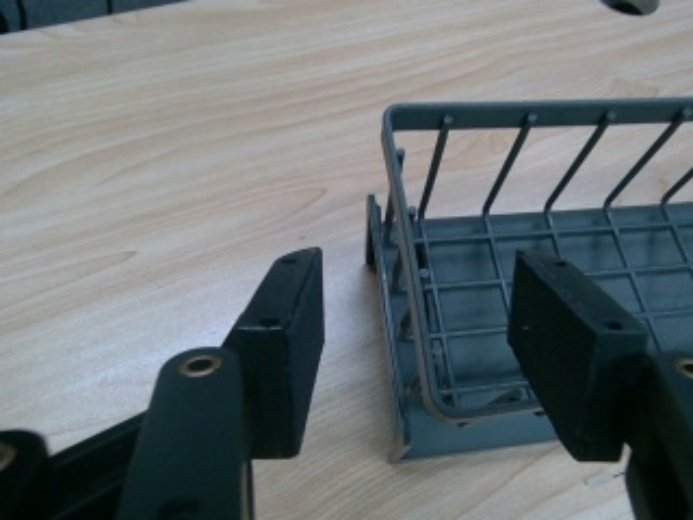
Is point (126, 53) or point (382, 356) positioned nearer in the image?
point (382, 356)

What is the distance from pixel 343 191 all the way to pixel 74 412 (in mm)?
157

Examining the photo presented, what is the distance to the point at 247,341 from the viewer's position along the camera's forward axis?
0.08 meters

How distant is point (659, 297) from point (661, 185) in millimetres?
88

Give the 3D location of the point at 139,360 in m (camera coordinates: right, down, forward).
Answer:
(-0.089, 0.043, 0.208)

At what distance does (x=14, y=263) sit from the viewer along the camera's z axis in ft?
0.75

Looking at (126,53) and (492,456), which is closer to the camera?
(492,456)

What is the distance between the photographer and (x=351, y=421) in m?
0.20

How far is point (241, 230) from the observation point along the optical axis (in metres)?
0.24

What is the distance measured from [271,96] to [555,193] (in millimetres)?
170

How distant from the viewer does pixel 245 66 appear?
0.29m

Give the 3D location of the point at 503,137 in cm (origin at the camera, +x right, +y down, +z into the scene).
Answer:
(9.2, -7.2, 27.1)

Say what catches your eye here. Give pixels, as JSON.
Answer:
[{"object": "grey wire rack", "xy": [609, 284]}]

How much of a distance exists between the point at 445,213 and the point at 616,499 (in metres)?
0.15

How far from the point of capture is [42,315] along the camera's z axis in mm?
216

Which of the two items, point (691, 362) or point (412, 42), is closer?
point (691, 362)

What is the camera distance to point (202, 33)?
304mm

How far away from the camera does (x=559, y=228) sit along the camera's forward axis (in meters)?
0.22
